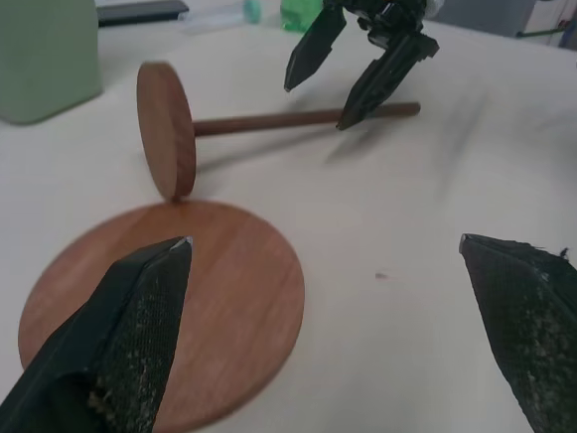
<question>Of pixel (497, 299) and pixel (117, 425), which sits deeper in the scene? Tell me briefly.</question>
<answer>Of pixel (497, 299) and pixel (117, 425), the camera is farther from pixel (497, 299).</answer>
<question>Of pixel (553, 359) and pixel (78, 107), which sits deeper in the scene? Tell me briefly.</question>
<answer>Of pixel (553, 359) and pixel (78, 107), the camera is farther from pixel (78, 107).</answer>
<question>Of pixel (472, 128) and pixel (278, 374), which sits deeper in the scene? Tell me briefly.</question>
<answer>Of pixel (472, 128) and pixel (278, 374), the camera is farther from pixel (472, 128).</answer>
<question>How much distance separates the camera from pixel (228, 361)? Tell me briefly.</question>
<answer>The camera is separated from pixel (228, 361) by 0.177 meters.</answer>
